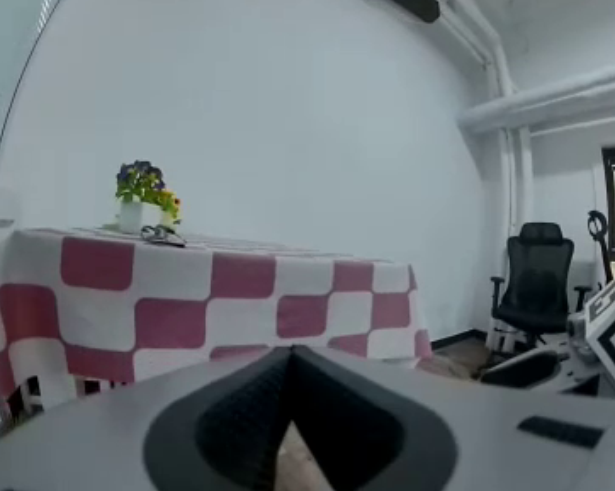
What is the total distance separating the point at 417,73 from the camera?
5.447 feet

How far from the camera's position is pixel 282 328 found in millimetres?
330

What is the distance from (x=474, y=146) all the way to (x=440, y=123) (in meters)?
0.571

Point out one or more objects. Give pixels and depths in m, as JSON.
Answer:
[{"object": "checked tablecloth", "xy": [199, 311], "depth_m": 0.276}]

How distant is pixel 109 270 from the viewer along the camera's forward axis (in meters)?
0.227

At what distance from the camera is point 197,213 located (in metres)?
0.992

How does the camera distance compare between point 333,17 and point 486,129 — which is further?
point 486,129

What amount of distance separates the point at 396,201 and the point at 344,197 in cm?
41.8

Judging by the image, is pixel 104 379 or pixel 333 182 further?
pixel 333 182

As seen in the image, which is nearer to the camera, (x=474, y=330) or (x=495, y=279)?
(x=495, y=279)

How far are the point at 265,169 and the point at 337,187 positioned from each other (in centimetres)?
40.5

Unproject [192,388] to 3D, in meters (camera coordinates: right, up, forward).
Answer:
(-0.035, -0.045, 0.071)

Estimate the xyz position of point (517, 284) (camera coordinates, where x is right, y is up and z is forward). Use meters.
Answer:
(1.402, -0.281, 1.473)

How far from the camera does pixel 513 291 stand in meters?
1.475

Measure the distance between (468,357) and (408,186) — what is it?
1.370 metres

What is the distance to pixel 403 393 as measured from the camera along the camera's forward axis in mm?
71

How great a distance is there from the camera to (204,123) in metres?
0.971

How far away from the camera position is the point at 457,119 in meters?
1.939
